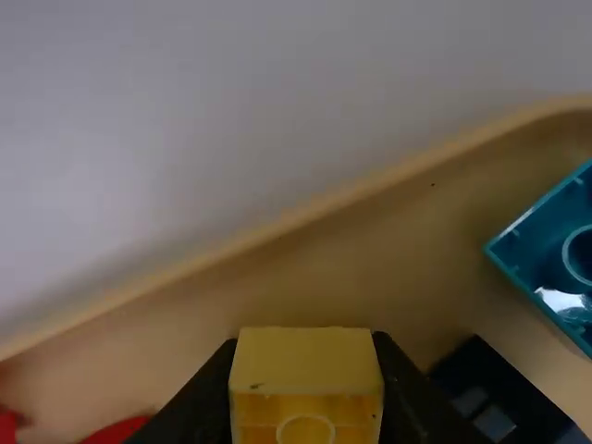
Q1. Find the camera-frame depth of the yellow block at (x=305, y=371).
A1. 7.7cm

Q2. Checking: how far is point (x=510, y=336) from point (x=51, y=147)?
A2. 13.0cm

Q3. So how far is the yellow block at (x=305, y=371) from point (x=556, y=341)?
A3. 8.6cm

